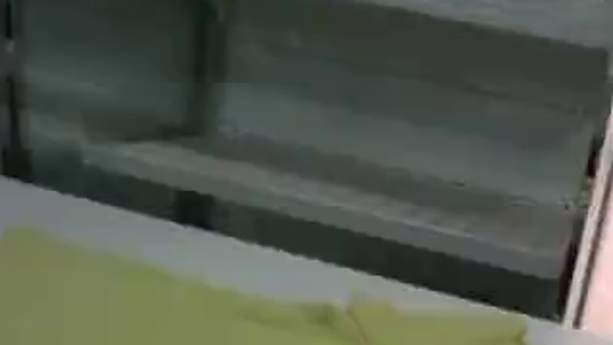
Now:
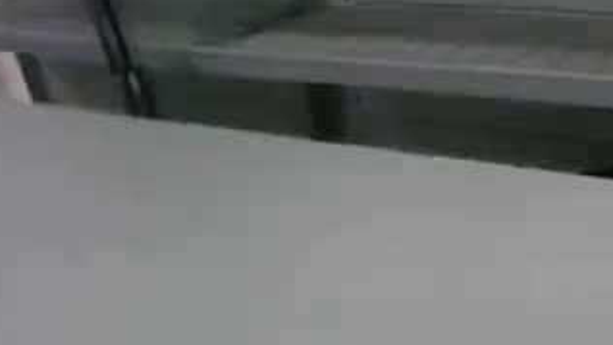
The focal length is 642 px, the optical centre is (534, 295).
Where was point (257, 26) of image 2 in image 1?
[146, 136]
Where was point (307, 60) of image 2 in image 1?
[192, 173]
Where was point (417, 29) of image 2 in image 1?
[294, 167]
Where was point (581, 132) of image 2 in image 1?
[421, 272]
